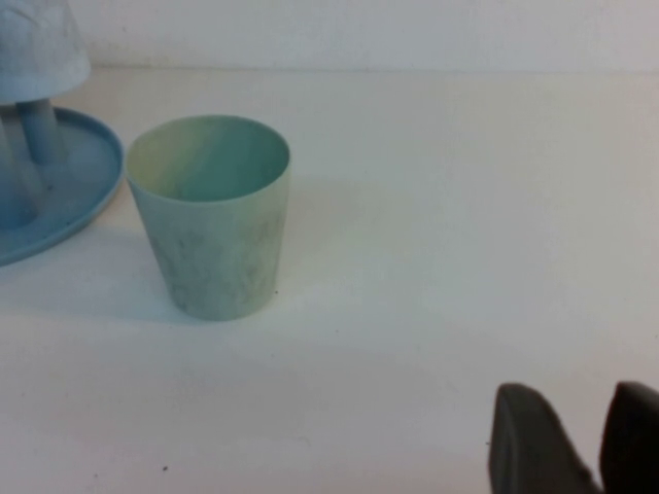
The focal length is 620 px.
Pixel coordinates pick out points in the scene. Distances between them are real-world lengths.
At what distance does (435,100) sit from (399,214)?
0.172 metres

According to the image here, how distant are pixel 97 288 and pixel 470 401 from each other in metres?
0.208

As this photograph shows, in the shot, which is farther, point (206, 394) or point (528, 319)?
point (528, 319)

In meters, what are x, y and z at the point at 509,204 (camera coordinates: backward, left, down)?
(-0.418, -0.125, -0.040)

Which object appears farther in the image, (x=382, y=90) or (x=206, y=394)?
(x=382, y=90)

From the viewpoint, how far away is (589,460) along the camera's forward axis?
0.849ft

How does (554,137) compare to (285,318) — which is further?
(554,137)

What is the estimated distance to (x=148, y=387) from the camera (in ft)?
0.968

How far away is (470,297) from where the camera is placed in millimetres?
347

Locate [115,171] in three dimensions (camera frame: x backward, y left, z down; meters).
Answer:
(-0.429, 0.144, -0.064)

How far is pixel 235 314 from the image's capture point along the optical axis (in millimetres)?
328

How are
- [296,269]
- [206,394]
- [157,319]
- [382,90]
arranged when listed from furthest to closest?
[382,90] > [296,269] > [157,319] > [206,394]

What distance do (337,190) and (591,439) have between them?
224 mm

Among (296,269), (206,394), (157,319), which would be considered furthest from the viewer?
(296,269)

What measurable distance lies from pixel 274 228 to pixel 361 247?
0.089 meters

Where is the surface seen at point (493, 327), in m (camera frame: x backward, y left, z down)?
(-0.330, -0.090, 0.034)

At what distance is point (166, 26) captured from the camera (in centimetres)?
54.1

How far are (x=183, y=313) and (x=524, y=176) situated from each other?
261 millimetres

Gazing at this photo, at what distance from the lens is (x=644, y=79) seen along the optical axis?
0.575m

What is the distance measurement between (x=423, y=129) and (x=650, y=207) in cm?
17.3

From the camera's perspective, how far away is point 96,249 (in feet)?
1.217

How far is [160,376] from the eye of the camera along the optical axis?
0.300m

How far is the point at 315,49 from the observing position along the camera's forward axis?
1.838 feet
